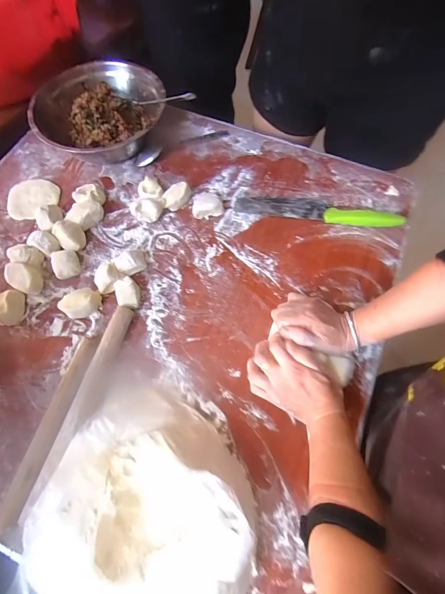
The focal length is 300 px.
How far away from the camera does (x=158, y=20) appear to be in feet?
2.110

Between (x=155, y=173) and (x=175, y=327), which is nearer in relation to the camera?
(x=175, y=327)

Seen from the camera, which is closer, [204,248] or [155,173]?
[204,248]

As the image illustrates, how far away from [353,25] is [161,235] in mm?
386

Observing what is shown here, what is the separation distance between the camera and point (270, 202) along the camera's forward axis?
0.542 meters

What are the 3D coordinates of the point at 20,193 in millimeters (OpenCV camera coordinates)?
(-370, -189, 546)

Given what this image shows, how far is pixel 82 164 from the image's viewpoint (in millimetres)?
570

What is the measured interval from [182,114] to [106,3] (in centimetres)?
72.9

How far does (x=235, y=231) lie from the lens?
0.522 metres

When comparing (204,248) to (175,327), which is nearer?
(175,327)

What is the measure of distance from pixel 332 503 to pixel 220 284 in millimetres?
315

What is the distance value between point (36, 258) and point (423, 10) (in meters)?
0.630

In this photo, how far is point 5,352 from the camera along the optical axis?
17.56 inches

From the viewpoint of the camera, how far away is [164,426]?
38.0 centimetres

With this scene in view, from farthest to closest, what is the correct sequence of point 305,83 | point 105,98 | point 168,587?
point 105,98, point 305,83, point 168,587

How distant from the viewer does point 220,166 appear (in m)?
0.579

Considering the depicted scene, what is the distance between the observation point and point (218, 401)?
42.1 cm

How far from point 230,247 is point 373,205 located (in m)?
0.278

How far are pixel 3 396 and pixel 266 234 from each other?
0.471m

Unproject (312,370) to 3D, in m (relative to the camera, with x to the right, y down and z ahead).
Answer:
(0.108, 0.088, 0.358)

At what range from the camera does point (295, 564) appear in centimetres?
35.9

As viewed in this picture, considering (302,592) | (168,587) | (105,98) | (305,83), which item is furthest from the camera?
(105,98)

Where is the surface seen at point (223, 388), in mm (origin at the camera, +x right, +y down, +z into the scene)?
(2, 130, 427)
